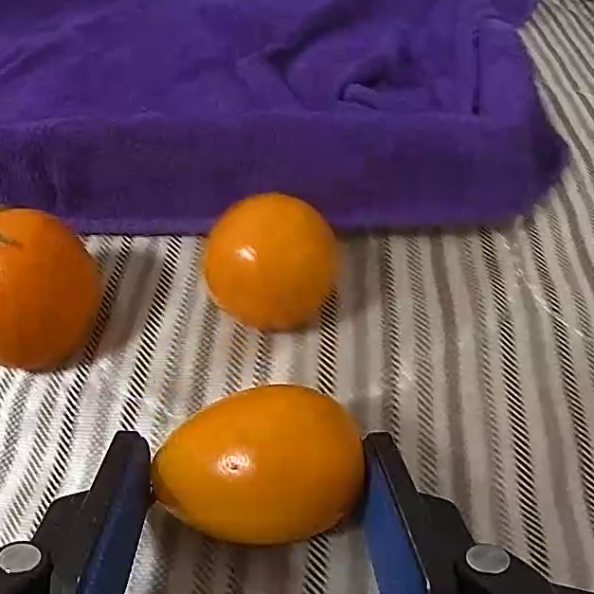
To head to the purple cloth near column 354, row 71, should the orange near column 270, row 255 move down or up in the image?
[a] down
[b] up
[b] up

So to get the purple cloth near column 354, row 71 to the orange near column 270, row 255, are we moving it closer to the camera or farther from the camera?
[a] closer
[b] farther
[a] closer

The orange near column 270, row 255 wider than 0.05 meters?
[a] No
[b] Yes
[a] No

